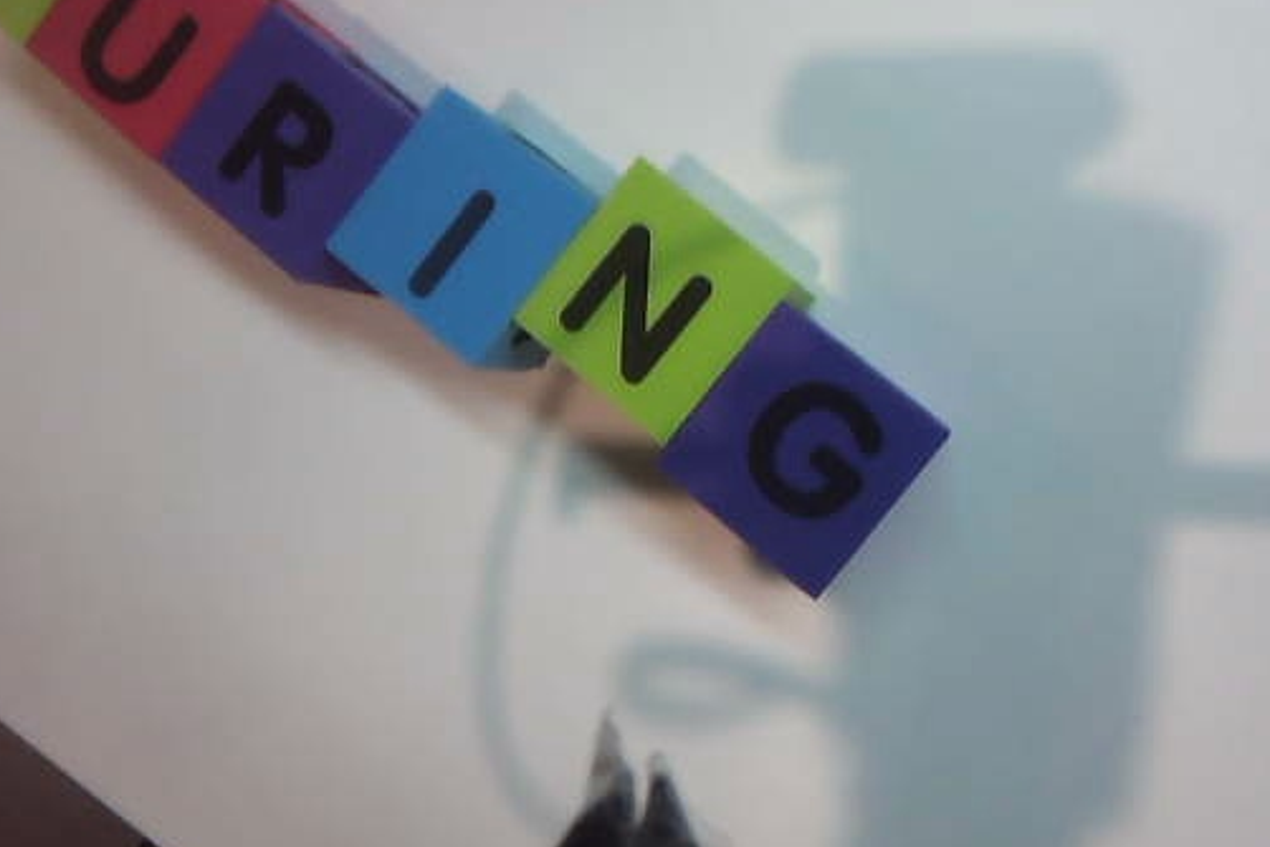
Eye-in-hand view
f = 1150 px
### Check whether the purple block at (805,446) measures more than 3 in from side to side.
No

